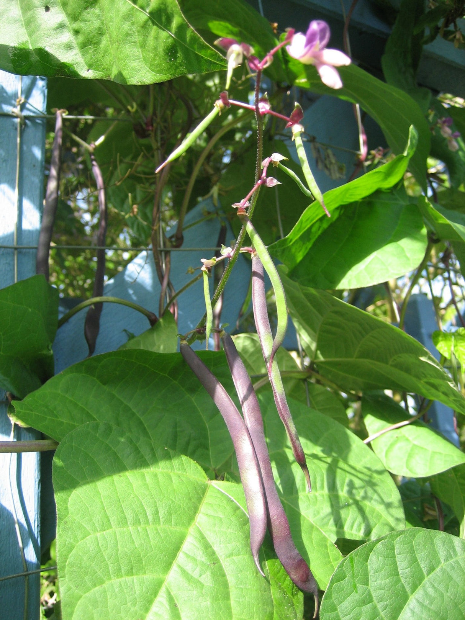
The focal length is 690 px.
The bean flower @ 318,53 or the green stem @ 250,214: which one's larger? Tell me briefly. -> The green stem, I'd say.
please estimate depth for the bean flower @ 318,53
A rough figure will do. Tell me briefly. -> Depth: 0.25 m.
